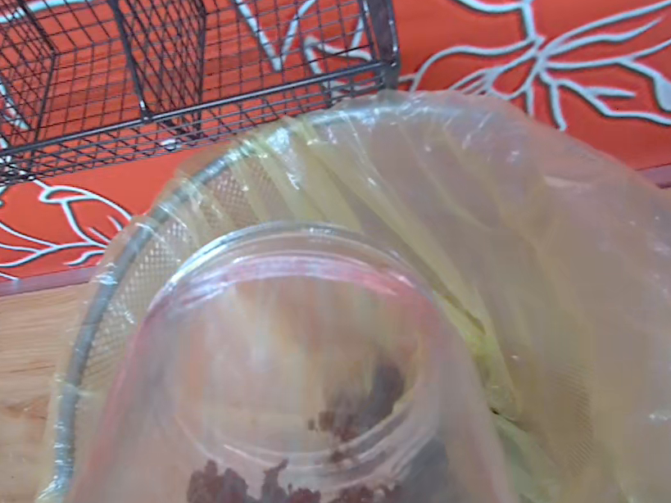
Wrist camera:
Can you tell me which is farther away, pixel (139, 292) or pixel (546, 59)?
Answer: The farther one is pixel (546, 59).
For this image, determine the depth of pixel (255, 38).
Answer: Around 43.3 centimeters.
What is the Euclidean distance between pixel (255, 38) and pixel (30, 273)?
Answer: Straight line: 42.1 centimeters.
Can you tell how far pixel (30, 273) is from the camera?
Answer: It's about 64.9 centimeters away.
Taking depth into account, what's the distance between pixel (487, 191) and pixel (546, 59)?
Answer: That's roughly 26.8 centimeters.
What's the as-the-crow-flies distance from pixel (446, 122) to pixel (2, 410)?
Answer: I get 54.9 centimeters.
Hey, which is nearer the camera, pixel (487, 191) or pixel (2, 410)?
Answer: Pixel (487, 191) is in front.
